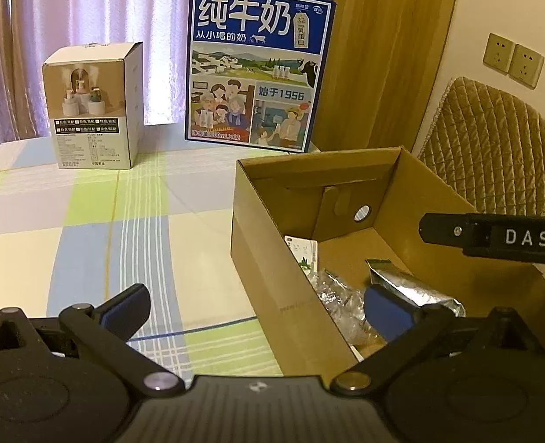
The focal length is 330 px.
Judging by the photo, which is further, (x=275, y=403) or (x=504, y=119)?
(x=504, y=119)

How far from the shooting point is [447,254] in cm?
34.4

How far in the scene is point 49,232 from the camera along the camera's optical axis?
0.35m

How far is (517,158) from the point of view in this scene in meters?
0.59

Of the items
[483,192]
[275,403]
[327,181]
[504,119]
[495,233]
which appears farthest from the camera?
[483,192]

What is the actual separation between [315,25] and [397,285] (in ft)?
1.29

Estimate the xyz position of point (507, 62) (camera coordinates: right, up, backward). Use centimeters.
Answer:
(58.2, 38.2, -59.0)

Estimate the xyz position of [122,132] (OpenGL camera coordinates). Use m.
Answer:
(-0.217, 0.129, -0.436)

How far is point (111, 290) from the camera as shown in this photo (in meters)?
0.31

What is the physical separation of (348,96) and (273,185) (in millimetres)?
520

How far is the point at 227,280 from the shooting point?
0.35 m

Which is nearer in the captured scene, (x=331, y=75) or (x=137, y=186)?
(x=137, y=186)

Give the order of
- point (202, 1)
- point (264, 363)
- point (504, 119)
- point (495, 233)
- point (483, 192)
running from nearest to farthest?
point (495, 233)
point (264, 363)
point (202, 1)
point (504, 119)
point (483, 192)

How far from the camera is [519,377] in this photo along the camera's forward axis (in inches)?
1.98

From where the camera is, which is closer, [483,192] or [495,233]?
[495,233]

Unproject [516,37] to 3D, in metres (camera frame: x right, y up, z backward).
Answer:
(0.596, 0.436, -0.544)

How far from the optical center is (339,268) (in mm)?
387

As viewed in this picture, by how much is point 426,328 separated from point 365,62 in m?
0.76

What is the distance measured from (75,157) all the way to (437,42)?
2.956ft

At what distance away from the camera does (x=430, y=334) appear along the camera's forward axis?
0.247ft

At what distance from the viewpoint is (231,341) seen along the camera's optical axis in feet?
0.96

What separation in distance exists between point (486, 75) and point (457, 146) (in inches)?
8.45

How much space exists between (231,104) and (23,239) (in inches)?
15.21
